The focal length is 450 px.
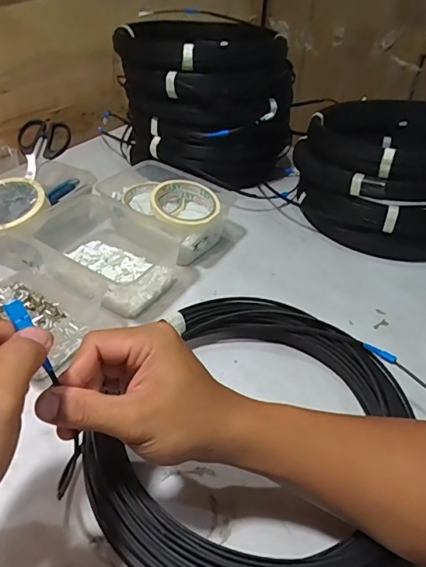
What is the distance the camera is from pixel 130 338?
291mm

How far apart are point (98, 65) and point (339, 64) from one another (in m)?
0.700

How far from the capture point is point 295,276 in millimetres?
595

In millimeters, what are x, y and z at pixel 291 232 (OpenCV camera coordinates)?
(117, -76, 672)

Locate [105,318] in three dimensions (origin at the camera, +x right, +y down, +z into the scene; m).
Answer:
(-0.124, 0.040, 0.519)

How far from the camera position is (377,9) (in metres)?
1.151

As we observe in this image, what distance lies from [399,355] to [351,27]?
1068mm

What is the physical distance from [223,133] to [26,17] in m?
0.428

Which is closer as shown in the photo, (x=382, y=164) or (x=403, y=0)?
(x=382, y=164)

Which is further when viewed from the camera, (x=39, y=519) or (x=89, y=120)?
(x=89, y=120)

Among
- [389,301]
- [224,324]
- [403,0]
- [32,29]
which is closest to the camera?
[224,324]

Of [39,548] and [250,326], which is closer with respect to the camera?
[39,548]

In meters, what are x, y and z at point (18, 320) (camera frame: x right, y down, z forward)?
(-0.113, 0.021, 0.260)

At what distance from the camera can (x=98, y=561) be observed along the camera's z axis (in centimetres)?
33.3

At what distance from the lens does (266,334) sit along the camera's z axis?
1.623ft

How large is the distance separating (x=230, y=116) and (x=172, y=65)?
10.8 centimetres

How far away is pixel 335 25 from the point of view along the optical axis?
1237 mm

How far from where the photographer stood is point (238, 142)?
0.707 metres

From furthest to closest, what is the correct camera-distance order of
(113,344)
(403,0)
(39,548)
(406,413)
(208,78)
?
(403,0) > (208,78) > (406,413) > (39,548) > (113,344)

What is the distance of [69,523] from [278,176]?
623 millimetres

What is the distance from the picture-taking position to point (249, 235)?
0.663 m

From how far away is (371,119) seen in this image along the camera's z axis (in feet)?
2.618

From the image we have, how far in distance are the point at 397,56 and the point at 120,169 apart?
856 millimetres
